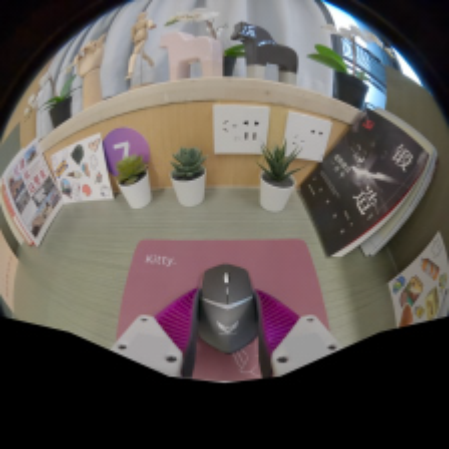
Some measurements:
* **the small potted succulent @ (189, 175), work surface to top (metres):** 0.092
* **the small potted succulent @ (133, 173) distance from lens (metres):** 0.263
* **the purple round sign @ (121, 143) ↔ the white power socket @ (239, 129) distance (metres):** 0.219
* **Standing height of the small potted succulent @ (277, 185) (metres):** 0.100
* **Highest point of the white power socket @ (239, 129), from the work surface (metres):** 0.160
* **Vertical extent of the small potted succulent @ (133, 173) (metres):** 0.089
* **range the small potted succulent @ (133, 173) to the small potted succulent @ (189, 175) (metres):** 0.101
